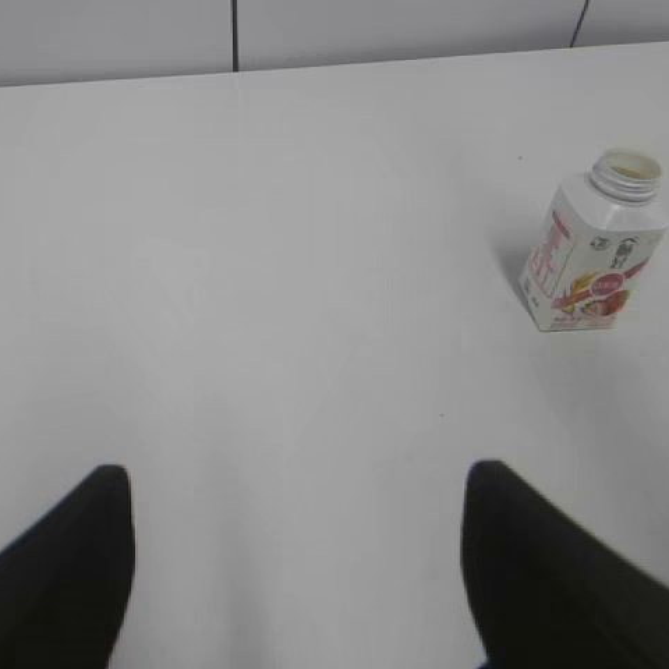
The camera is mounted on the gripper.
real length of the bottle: 12.7 cm.
